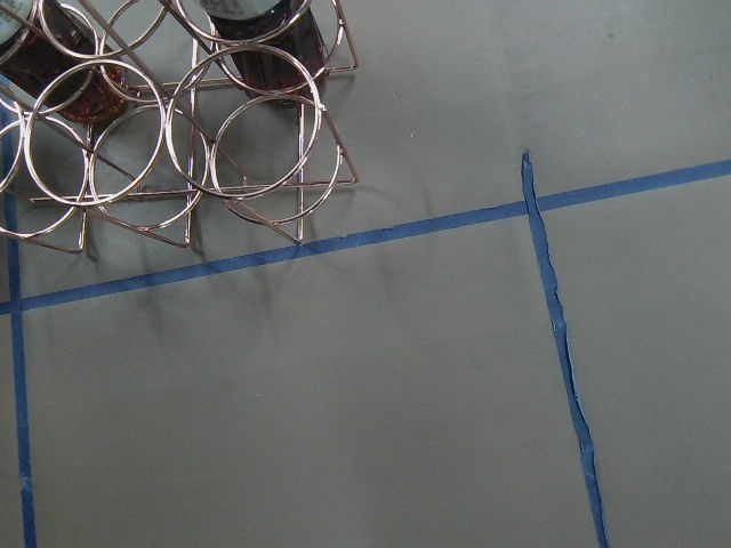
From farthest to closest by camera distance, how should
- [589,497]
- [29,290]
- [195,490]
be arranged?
[29,290] → [195,490] → [589,497]

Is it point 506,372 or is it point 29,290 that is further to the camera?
point 29,290

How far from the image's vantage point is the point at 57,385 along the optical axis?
0.403 m

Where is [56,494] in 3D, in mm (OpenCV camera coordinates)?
(-229, 161, 391)

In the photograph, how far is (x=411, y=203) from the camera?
1.250 ft

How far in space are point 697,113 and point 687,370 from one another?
0.568ft

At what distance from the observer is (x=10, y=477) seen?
1.307ft

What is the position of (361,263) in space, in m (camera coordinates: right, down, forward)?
(-0.003, -0.010, 0.381)

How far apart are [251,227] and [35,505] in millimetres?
262

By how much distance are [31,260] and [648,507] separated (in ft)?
1.568

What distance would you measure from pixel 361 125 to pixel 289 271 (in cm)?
12.1

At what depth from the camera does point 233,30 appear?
0.308 m

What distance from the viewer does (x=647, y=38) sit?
14.61 inches

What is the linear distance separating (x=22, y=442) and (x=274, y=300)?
223mm

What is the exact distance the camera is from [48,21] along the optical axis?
1.068 ft

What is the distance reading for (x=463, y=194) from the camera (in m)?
0.376

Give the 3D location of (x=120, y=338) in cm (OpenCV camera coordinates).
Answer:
(-18.5, 4.6, 40.0)

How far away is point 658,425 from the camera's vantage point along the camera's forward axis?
337mm

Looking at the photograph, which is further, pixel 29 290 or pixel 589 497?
pixel 29 290

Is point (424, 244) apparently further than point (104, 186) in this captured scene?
No

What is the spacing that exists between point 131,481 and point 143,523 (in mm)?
31

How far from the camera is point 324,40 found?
40.9cm

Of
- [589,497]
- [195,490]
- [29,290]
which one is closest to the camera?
[589,497]
